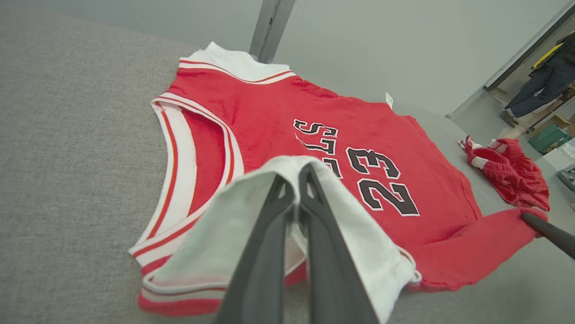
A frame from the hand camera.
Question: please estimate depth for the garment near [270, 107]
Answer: The camera is 27.1 cm from the garment near [270, 107].

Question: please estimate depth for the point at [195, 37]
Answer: The camera is 57.4 cm from the point at [195, 37].

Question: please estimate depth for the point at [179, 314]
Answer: The camera is 13.5 cm from the point at [179, 314].

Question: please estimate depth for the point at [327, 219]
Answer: The camera is 7.4 cm from the point at [327, 219].

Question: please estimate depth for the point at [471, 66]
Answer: The camera is 86.5 cm from the point at [471, 66].

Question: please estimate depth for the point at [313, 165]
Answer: The camera is 9.9 cm from the point at [313, 165].

